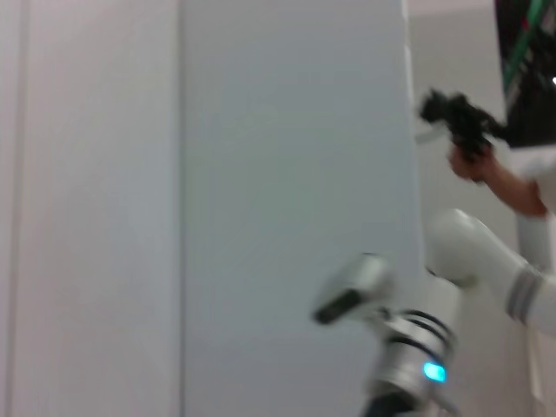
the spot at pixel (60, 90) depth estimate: 60 centimeters
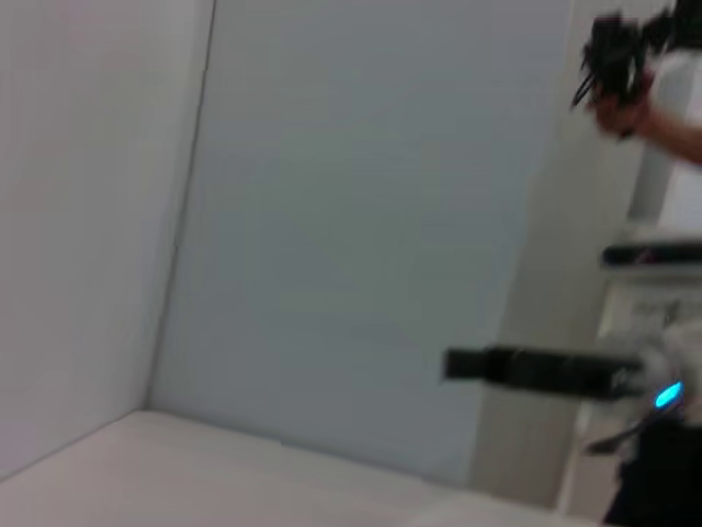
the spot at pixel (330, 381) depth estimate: 76 centimeters
